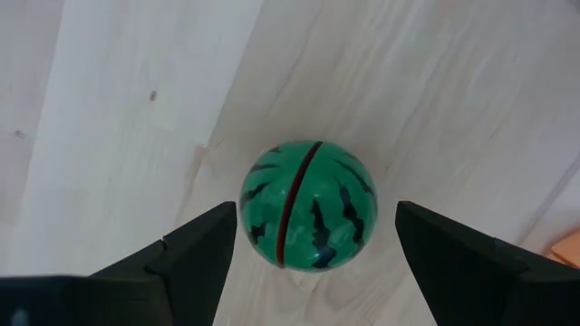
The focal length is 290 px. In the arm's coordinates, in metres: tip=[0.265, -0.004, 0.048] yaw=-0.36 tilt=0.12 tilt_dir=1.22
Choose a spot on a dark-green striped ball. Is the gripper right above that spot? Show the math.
Dark-green striped ball: pixel (308, 217)
Going straight down, the gripper lands at: (318, 213)
Offset right in the picture: about -0.004 m
Offset up in the picture: about -0.001 m
Picture right, in the arm's axes = (cos(yaw), sin(yaw)) = (cos(-0.36), sin(-0.36)) = (0.936, -0.352)
Picture up, in the arm's axes = (-sin(yaw), cos(yaw)) = (0.352, 0.936)
Move = offset right * picture right + offset up * picture up = -0.004 * (0.936, -0.352) + (-0.001) * (0.352, 0.936) = (-0.004, 0.000) m
Target = tip + move = (0.265, -0.004) + (-0.004, 0.000) = (0.261, -0.004) m
Distance to move = sqrt((-0.004)^2 + 0.000^2) = 0.004 m
Lined up (within 0.02 m)? 0.004 < 0.02, so yes
